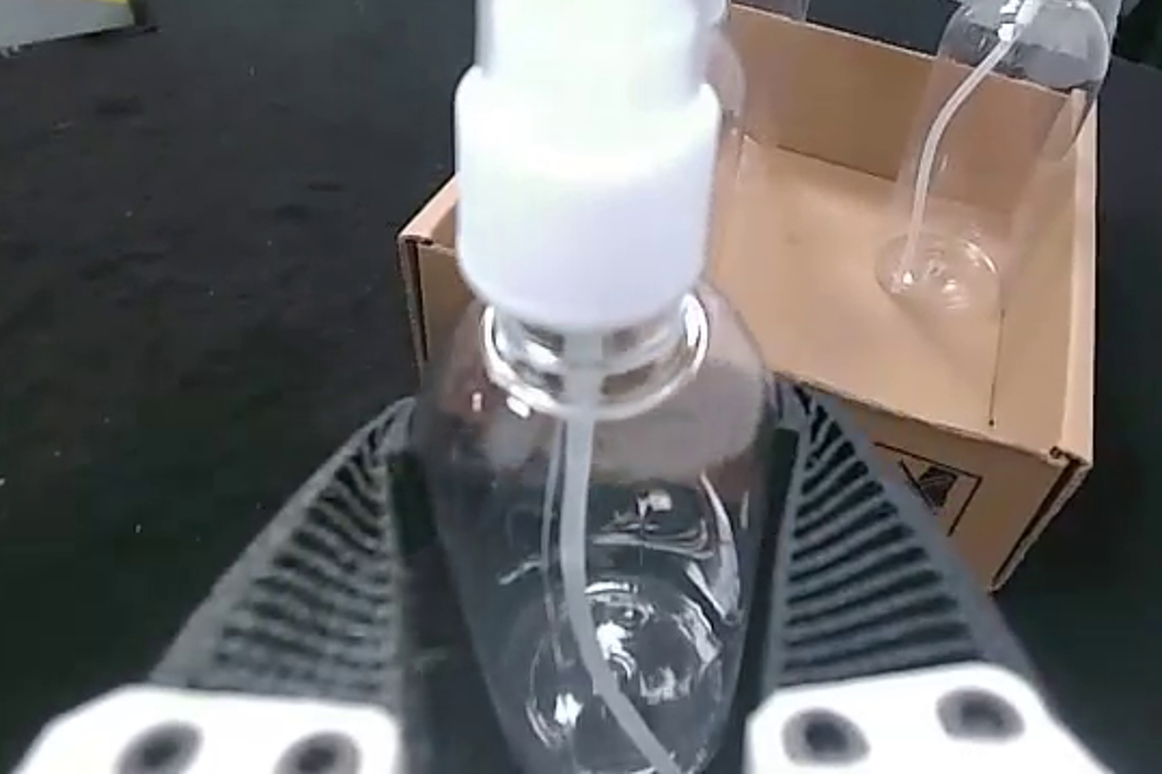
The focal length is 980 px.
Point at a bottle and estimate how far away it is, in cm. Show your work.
Pixel: (1022, 52)
Edge pixels: (956, 13), (1106, 67)
Apparent size = √((1106 − 956)² + (67 − 13)²) = 159 px
Actual size ≈ 3.9 cm
Depth = focal length × actual size / apparent size = 980 × 3.9 / 159 = 24.0 cm
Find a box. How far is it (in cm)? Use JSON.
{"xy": [975, 408], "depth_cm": 26.2}
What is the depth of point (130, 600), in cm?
20.8
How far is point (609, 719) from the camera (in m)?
0.115
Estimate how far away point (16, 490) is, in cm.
22.3
